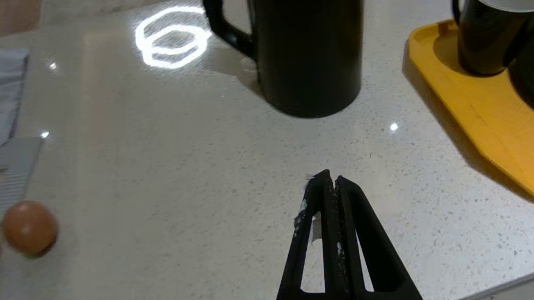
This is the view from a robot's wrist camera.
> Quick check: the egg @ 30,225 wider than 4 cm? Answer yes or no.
Yes.
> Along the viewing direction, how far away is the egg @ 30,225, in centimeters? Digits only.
34.5
